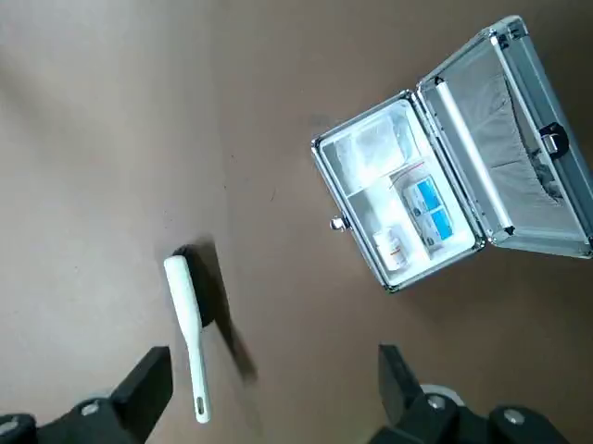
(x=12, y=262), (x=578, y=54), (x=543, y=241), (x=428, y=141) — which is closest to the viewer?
(x=543, y=241)

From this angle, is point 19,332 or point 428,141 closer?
point 428,141

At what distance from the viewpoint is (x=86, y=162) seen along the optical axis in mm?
629

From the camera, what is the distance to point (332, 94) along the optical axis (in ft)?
1.978

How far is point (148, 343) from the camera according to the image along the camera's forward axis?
661 millimetres

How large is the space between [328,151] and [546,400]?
0.602m

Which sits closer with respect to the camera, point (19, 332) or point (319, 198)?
point (319, 198)

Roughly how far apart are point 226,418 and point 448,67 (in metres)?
0.685

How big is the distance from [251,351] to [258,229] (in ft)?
0.742

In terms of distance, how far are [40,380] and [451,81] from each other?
0.865m

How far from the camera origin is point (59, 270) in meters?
0.651

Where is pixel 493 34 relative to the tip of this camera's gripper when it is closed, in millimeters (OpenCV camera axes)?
(193, -233, 179)

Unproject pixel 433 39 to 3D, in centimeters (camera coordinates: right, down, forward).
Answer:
(22.4, -30.5, 58.8)

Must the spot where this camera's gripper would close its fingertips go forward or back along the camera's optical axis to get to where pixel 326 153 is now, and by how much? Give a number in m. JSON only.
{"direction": "forward", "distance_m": 0.355}

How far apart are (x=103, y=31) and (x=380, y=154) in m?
0.511

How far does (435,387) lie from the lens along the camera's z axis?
0.647 meters

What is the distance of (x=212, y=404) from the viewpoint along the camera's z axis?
2.192ft

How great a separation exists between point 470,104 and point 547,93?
113 millimetres

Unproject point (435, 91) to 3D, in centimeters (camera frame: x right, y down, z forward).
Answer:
(18.9, -18.2, 48.9)

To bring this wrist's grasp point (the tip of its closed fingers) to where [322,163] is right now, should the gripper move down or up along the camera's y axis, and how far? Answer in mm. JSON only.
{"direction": "up", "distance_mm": 141}

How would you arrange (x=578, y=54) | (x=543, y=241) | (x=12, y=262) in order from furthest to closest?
(x=12, y=262)
(x=578, y=54)
(x=543, y=241)

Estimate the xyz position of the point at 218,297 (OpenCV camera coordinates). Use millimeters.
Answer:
(-143, 133, 647)

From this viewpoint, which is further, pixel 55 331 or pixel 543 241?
pixel 55 331

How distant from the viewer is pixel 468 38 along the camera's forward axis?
1.920 ft

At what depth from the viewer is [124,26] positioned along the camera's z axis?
0.603m

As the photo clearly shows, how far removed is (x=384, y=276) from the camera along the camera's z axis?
529 millimetres

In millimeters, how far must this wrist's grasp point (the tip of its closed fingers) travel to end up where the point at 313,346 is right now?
523
